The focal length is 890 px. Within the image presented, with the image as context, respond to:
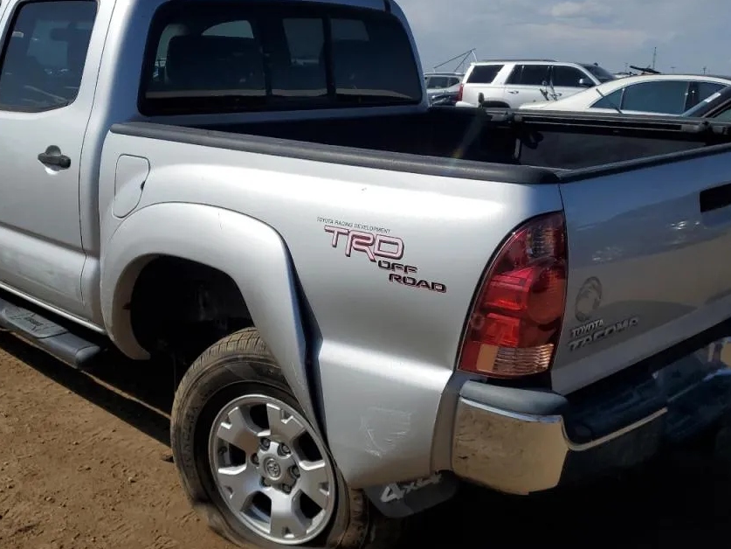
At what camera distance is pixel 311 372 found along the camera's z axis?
2.62 metres

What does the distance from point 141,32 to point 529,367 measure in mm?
2121

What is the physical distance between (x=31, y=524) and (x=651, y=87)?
380 inches

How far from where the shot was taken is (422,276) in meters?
2.33

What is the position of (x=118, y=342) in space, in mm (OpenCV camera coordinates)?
(-980, 268, 3515)

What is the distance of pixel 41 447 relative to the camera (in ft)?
13.0

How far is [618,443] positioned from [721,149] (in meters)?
1.06

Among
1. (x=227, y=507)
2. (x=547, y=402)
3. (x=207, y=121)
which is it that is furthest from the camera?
(x=207, y=121)

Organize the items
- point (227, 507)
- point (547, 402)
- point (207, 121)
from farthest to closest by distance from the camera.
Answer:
point (207, 121), point (227, 507), point (547, 402)

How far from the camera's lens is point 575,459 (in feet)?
7.77

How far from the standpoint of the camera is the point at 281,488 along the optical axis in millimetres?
3005

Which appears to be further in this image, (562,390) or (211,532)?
(211,532)

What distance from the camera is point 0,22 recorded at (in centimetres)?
421

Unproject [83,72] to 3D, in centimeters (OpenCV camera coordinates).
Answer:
(-114, -81, 355)

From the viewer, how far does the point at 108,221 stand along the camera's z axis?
11.0ft

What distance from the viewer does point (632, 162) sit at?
8.29 ft

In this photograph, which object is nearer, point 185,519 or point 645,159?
point 645,159

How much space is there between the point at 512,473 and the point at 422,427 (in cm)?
26

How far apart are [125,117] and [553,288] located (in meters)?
1.96

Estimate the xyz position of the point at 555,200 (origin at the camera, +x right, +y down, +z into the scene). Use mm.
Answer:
(477, -185, 2230)

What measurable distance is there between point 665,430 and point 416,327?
2.83ft

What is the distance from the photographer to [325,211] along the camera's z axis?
2526mm

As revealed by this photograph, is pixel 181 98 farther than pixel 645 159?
Yes
